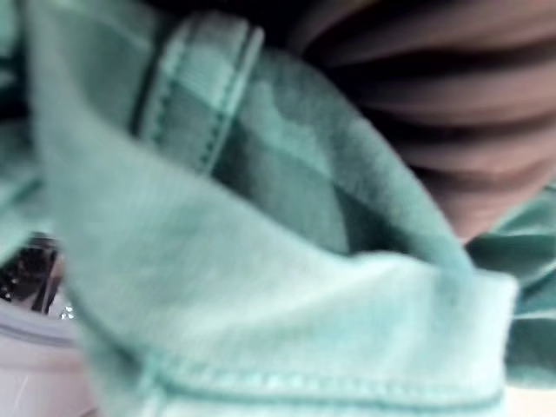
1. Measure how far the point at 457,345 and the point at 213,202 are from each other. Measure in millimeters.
Just about 65 millimeters.
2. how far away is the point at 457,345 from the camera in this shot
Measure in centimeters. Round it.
6 centimeters or so.
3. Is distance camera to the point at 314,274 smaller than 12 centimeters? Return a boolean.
True
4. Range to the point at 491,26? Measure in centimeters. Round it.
Its depth is about 4 centimeters.
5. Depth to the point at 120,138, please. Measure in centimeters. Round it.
Depth: 5 centimeters.
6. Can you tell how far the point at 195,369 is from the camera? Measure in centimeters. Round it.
Somewhere near 5 centimeters.
